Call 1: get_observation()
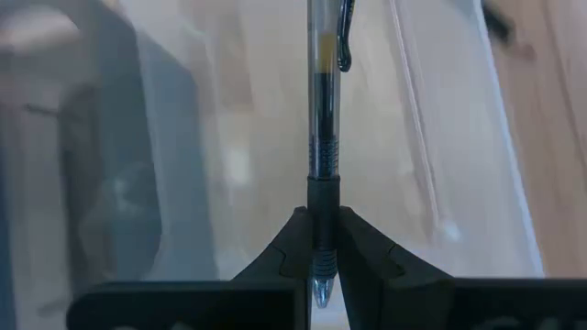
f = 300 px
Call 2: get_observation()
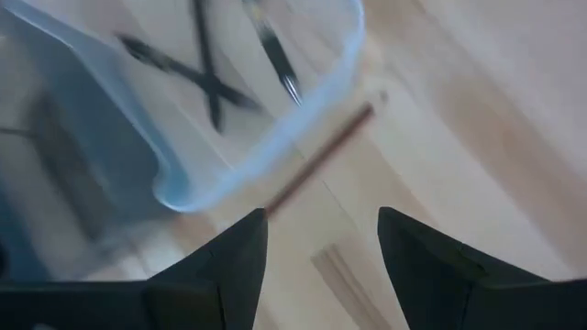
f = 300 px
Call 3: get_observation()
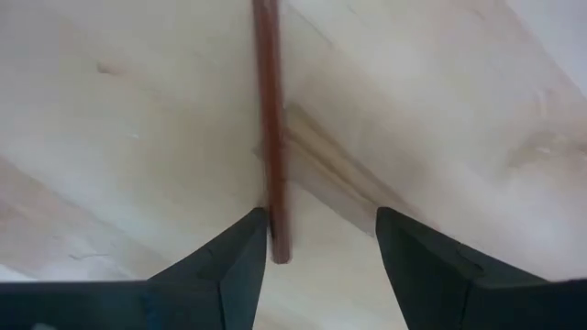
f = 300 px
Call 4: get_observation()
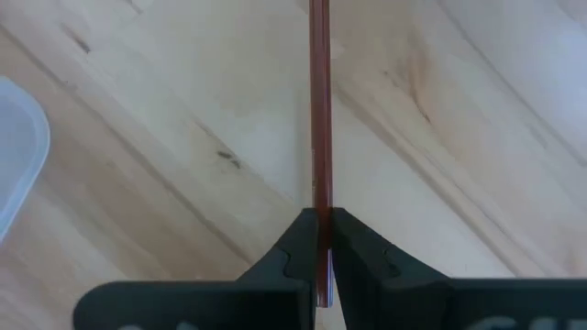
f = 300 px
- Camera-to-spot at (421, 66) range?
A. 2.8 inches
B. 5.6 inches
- B
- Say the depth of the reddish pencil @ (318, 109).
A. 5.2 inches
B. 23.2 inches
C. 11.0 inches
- A
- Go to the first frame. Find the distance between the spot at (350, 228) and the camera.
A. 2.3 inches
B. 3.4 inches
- B
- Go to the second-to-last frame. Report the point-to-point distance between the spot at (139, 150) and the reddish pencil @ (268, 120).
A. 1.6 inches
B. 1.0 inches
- A
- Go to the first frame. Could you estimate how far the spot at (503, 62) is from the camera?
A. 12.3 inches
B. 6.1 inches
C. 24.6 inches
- B
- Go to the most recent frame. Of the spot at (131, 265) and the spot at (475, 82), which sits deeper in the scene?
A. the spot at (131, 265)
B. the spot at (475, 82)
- B
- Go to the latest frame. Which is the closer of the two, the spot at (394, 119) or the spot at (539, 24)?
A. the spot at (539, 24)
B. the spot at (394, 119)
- B
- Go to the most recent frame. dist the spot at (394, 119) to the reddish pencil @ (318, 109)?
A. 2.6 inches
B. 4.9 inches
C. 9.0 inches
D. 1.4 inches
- D
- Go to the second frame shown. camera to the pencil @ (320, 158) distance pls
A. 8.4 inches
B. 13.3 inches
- A
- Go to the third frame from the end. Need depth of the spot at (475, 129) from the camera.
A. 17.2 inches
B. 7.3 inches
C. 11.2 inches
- B
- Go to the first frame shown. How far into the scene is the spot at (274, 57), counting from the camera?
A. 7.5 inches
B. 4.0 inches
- A
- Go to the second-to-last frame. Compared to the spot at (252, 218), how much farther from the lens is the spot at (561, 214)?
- 0.9 inches
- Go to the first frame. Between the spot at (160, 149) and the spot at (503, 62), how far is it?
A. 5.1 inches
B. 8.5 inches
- B
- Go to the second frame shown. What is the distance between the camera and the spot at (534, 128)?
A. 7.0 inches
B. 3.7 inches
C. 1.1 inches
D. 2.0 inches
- A
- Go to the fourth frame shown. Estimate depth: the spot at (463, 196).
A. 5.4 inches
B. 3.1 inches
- A
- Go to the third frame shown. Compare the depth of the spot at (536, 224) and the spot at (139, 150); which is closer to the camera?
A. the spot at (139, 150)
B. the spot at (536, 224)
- A
